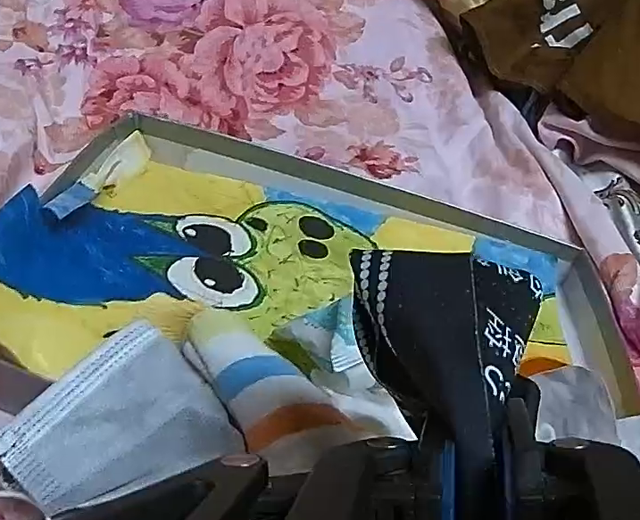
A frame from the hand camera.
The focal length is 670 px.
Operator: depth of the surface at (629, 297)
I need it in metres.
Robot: 0.466 m
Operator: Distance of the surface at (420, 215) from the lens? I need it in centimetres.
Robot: 48.8 cm
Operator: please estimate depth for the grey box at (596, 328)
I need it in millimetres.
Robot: 422 mm
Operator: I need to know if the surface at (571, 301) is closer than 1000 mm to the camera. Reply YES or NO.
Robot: YES
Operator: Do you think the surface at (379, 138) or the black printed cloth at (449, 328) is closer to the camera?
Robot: the black printed cloth at (449, 328)
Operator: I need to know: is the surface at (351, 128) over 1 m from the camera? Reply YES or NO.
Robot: NO
